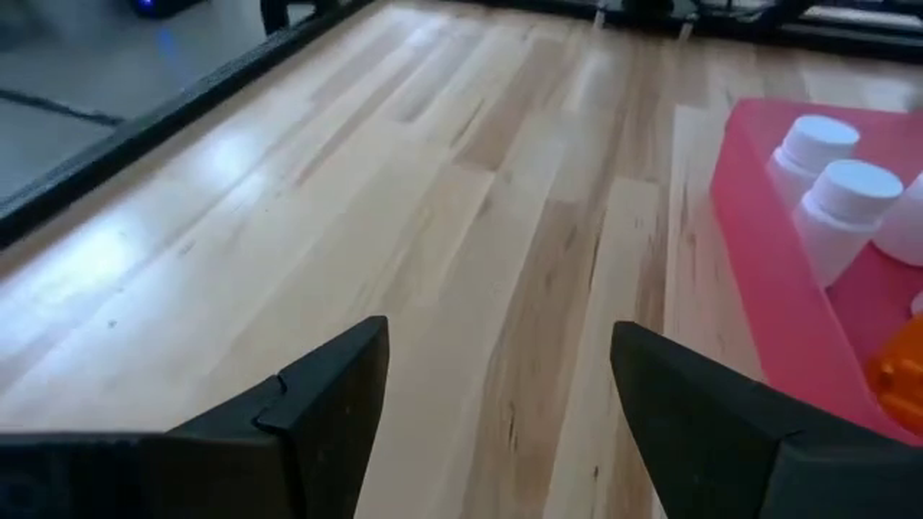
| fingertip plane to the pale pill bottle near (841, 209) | 15.1 cm |
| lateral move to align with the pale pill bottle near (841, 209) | right by 19.5 cm |
